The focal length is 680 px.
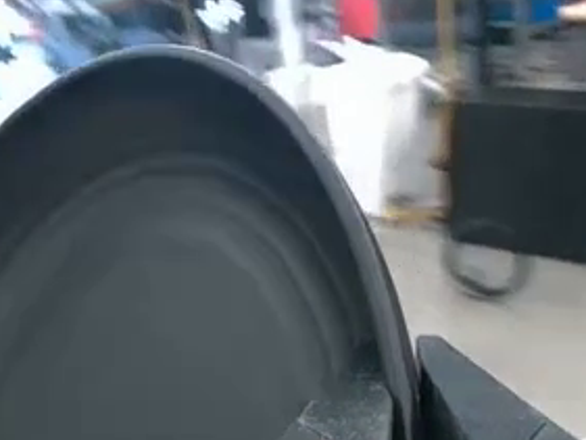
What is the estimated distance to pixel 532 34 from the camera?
3436mm

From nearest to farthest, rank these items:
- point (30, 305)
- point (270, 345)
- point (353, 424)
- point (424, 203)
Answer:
point (353, 424) < point (270, 345) < point (30, 305) < point (424, 203)

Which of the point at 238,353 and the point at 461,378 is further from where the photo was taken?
the point at 238,353

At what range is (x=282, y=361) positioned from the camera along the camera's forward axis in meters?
0.14

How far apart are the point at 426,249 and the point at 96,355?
256.2cm

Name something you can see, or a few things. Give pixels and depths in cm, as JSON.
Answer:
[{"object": "plate", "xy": [132, 303], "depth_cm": 16.6}]

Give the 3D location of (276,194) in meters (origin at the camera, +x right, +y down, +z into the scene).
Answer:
(-0.003, -0.005, 0.145)

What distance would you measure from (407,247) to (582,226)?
0.69 metres

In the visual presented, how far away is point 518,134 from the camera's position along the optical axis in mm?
2284

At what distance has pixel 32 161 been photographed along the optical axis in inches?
7.33

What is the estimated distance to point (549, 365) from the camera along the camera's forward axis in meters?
1.90

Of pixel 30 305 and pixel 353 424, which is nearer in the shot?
pixel 353 424

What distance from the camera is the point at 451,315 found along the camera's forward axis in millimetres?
2220

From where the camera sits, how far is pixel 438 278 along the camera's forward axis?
8.022 ft

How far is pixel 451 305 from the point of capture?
227.2cm

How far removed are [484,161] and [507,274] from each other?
40.9cm

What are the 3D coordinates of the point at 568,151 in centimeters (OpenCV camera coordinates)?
(93.1, -23.2, 222.5)

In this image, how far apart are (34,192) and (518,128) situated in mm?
2271
